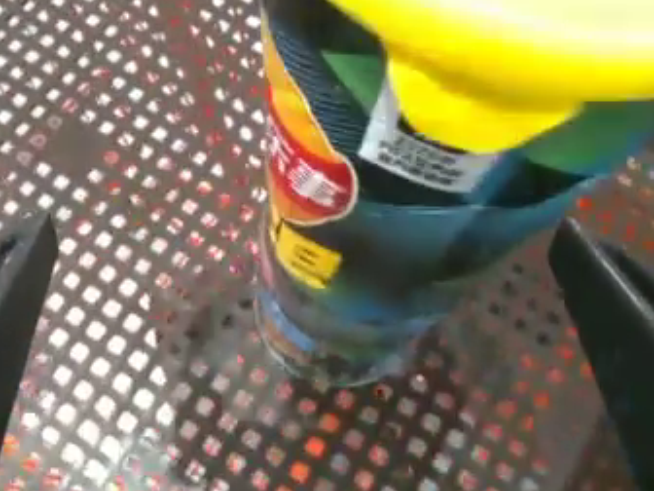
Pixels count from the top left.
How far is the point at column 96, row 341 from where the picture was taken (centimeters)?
~25.2 centimeters
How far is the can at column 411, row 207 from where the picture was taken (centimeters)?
~11.5 centimeters
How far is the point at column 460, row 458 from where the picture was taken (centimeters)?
~25.3 centimeters
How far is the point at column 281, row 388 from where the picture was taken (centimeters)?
~25.5 centimeters
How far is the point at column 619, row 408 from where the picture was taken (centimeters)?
~11.0 centimeters
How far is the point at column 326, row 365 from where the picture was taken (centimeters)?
~22.4 centimeters
